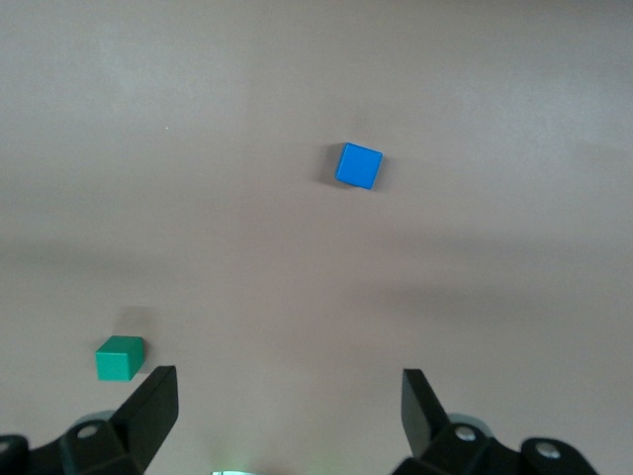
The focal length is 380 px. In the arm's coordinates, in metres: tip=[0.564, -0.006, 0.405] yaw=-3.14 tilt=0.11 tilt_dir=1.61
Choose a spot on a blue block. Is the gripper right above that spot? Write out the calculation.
Blue block: at (359, 163)
Where the gripper would land: (307, 218)
Gap right in the picture ≈ 0.069 m
Gap up in the picture ≈ 0.080 m
Picture right, in the arm's axes = (cos(yaw), sin(yaw)) = (cos(-3.14), sin(-3.14)) = (-1.000, -0.002)
Picture up, in the arm's axes = (-sin(yaw), cos(yaw)) = (0.002, -1.000)
Move = gap right · picture right + gap up · picture up = 0.069 · (-1.000, -0.002) + 0.080 · (0.002, -1.000) = (-0.069, -0.080) m
New position = tip + move = (0.564, -0.006) + (-0.069, -0.080) = (0.495, -0.086) m
Distance to move = √((-0.069)² + (-0.080)²) = 0.106 m
Lined up (within 0.02 m)? 0.106 ≥ 0.02, so no
